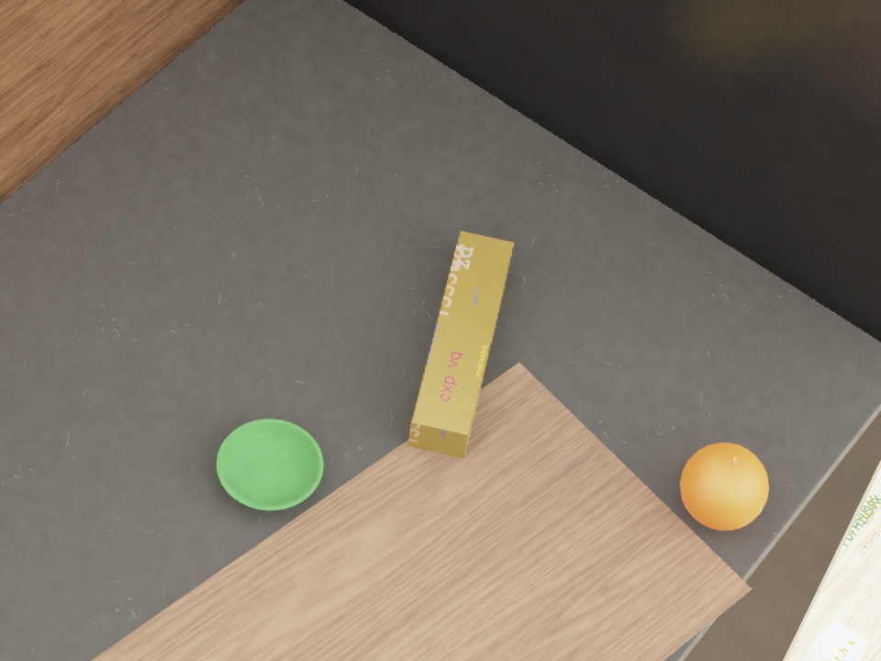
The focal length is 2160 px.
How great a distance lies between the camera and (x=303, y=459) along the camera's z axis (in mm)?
1662

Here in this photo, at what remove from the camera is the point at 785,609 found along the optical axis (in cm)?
215.5

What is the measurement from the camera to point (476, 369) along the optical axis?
1.688 meters

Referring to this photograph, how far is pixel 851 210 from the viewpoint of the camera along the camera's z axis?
67.51 inches

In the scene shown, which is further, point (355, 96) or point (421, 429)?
point (355, 96)

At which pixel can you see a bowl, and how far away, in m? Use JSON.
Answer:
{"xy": [270, 464], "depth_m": 1.660}

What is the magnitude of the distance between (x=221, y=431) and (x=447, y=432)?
0.176 meters

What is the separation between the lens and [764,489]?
163.6cm

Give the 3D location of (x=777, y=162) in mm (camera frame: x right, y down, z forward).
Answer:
(270, -134, 1733)

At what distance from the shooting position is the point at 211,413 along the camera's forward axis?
66.42 inches

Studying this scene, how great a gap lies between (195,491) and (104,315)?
0.180 meters

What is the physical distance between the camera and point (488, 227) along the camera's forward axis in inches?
71.52

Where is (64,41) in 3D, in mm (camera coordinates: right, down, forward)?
(-303, -232, 1743)

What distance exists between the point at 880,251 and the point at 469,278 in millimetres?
328

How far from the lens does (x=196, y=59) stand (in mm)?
1895

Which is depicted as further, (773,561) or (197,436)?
(773,561)

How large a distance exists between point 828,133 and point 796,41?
0.276ft

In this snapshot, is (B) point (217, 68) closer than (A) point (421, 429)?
No
